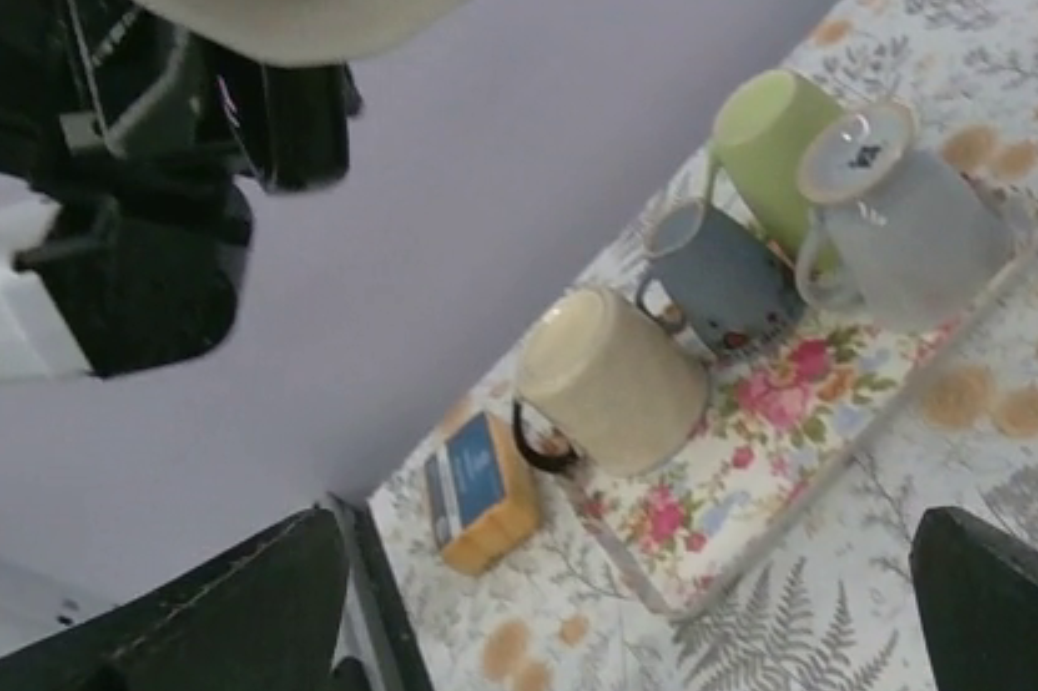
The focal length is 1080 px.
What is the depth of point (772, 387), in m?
0.625
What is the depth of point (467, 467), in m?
0.732
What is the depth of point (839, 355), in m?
0.603
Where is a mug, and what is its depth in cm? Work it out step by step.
Position in the image: (714, 270)
Endpoints: (649, 233), (780, 338)
Apparent span = √((780 - 649)² + (338 - 233)²) = 168 px
Physical span ≈ 9.8 cm
Depth = focal length · physical span / apparent span = 1080 · 9.8 / 168 = 63.0 cm
